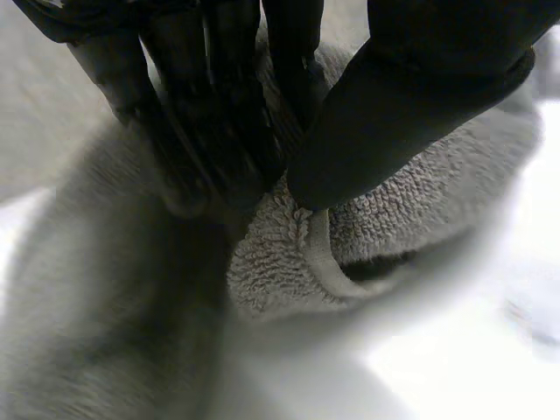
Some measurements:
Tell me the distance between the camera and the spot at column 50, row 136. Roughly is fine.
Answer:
58 centimeters
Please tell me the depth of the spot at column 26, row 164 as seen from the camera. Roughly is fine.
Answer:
57 centimeters
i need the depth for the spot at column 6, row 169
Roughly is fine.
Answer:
55 centimeters
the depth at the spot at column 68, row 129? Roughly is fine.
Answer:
59 centimeters
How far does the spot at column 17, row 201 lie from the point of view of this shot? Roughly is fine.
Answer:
56 centimeters
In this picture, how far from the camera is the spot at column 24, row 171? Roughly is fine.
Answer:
57 centimeters
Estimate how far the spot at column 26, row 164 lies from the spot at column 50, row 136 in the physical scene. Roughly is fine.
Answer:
6 centimeters
